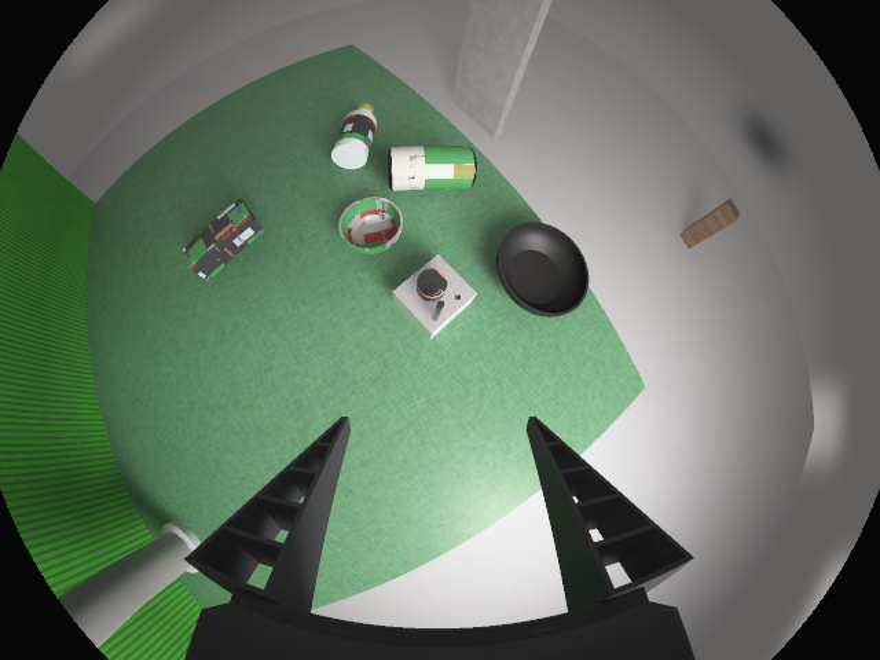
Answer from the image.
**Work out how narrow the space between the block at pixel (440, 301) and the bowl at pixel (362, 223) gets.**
Around 5.2 cm.

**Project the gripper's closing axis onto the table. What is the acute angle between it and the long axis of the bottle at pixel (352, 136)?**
Around 88°.

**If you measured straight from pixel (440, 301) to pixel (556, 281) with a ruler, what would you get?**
Around 20.7 cm.

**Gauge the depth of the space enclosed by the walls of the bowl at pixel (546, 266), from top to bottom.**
Around 3.5 cm.

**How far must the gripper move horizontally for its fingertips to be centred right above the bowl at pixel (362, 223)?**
Around 23.1 cm.

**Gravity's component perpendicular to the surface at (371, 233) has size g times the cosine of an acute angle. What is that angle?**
Around 0°.

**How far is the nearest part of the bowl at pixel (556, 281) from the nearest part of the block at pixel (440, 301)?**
Around 3.7 cm.

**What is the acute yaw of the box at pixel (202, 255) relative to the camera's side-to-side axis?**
Around 41°.

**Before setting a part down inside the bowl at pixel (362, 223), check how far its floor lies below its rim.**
Around 2.9 cm.

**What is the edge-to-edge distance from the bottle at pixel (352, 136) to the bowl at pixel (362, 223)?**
Around 8.5 cm.

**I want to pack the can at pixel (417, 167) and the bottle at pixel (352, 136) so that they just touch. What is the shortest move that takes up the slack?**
Around 3.2 cm.

